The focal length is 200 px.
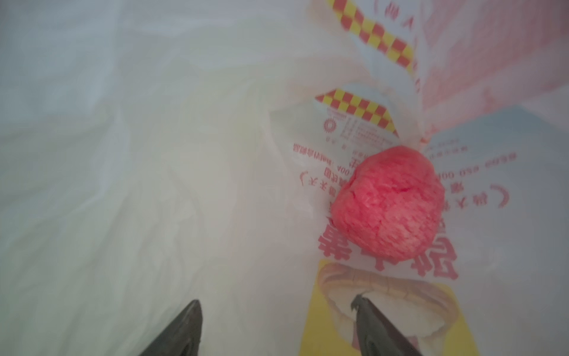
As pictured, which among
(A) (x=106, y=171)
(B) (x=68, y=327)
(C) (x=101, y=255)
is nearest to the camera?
(B) (x=68, y=327)

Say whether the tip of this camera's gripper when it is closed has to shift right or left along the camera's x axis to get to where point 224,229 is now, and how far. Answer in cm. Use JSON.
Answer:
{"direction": "left", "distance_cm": 4.8}

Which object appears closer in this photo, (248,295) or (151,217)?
(248,295)

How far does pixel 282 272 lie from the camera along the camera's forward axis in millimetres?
153

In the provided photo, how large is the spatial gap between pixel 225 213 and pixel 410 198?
14.4cm

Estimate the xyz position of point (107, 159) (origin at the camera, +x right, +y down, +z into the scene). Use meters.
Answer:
(-0.164, -0.025, 0.188)

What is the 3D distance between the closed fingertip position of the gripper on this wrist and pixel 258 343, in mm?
59

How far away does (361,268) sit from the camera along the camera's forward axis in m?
0.156

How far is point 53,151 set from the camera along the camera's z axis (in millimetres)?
187

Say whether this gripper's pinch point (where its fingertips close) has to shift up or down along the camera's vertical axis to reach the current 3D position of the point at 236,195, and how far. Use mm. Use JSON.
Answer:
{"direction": "up", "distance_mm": 44}

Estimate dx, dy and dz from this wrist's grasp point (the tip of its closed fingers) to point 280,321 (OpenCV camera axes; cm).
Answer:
(-0.1, 3.5, 4.2)

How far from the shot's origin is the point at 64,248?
0.151 metres

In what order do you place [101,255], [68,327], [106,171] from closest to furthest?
[68,327] < [101,255] < [106,171]

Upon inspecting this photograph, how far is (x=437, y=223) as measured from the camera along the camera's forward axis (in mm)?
143

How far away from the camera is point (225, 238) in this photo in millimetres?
163

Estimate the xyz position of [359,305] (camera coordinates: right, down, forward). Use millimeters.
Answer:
(35, 49, 89)

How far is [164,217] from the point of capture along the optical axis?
167 mm

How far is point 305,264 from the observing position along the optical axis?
15.6 cm

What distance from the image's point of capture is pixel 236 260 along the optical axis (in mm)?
155

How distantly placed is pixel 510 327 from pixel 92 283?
30.3 cm

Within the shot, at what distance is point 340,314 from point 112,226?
0.617 feet

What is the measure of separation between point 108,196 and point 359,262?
0.715 ft

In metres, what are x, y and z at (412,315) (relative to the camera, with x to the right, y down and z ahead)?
(0.095, 0.086, 0.143)

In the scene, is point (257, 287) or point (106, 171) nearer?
point (257, 287)

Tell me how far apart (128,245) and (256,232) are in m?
0.099

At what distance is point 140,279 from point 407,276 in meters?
0.202
